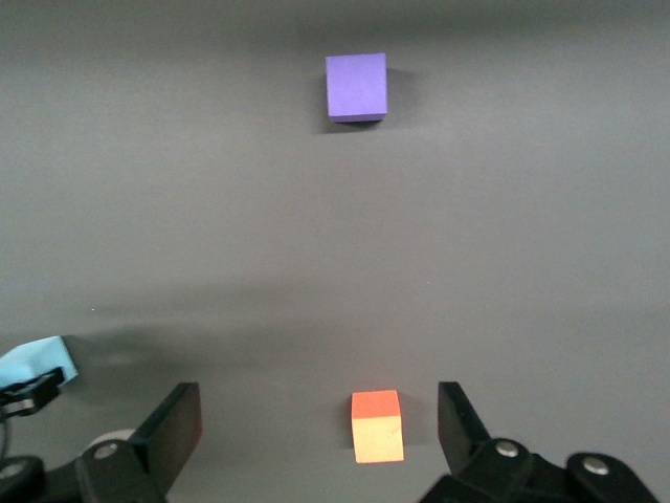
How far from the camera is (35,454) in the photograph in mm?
605

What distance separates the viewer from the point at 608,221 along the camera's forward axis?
1.626 ft

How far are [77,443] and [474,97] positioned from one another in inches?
28.76

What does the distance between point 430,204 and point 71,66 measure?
18.56 inches

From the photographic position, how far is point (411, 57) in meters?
0.47

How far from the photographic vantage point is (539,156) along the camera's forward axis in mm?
485

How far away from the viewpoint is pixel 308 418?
570 millimetres

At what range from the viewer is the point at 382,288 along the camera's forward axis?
20.73 inches

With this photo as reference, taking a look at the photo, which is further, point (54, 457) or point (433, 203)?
point (54, 457)

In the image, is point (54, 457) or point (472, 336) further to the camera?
point (54, 457)

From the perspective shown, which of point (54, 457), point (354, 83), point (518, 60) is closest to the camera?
point (354, 83)

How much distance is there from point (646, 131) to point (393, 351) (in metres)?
0.41

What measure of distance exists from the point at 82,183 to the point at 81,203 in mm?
26

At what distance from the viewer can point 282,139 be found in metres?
0.49

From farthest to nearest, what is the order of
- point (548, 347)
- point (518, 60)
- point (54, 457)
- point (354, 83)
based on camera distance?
point (54, 457)
point (548, 347)
point (518, 60)
point (354, 83)

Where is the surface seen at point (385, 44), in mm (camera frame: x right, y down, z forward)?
(56, -242, 468)

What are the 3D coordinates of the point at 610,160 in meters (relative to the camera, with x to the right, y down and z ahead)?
(0.328, -0.111, 0.481)

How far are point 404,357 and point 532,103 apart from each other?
0.35 metres

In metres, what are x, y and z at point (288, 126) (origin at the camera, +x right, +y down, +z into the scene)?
(-0.060, -0.154, 0.492)

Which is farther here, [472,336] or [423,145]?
[472,336]

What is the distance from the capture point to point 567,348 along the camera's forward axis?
1.739ft

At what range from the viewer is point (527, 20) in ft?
1.50

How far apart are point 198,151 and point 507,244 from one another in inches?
15.89
